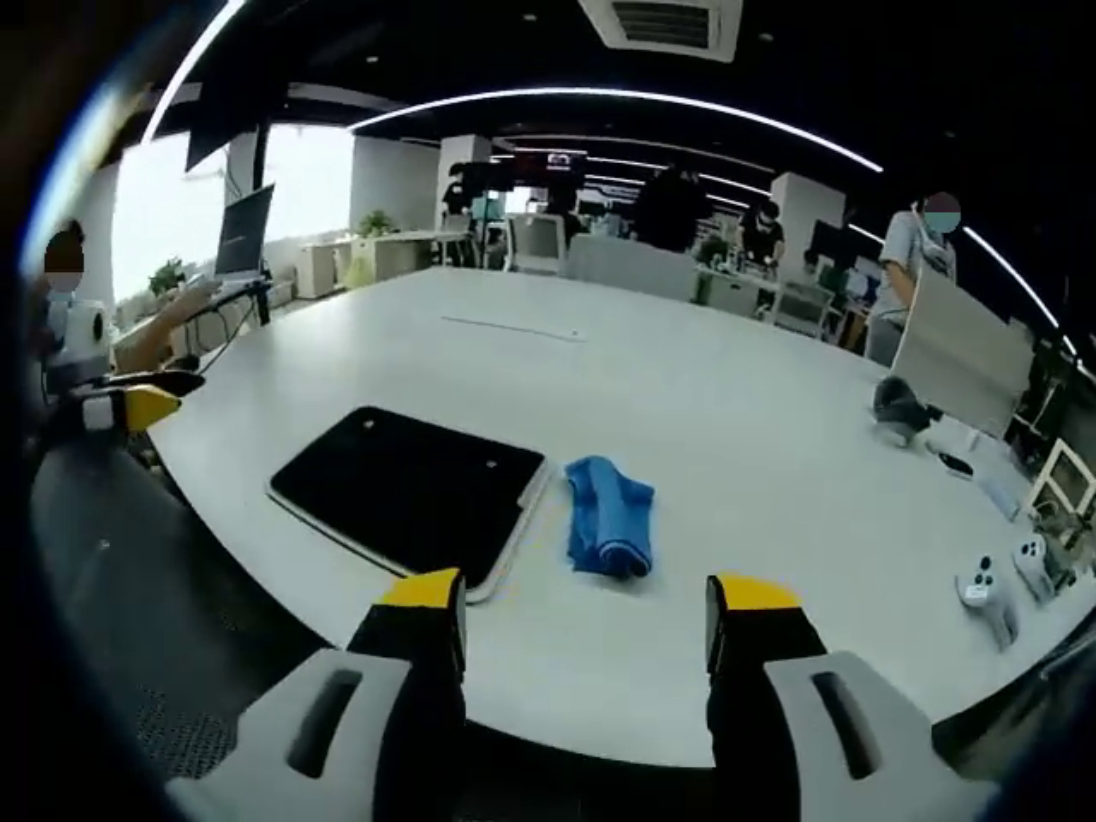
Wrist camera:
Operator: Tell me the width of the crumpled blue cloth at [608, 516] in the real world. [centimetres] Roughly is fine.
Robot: Approximately 6 cm.
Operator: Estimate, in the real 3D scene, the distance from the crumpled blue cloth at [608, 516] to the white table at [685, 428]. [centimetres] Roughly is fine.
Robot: It comes to 21 cm.
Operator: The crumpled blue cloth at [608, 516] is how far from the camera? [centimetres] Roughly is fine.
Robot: Roughly 23 cm.
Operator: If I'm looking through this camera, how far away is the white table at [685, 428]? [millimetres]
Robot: Approximately 409 mm.
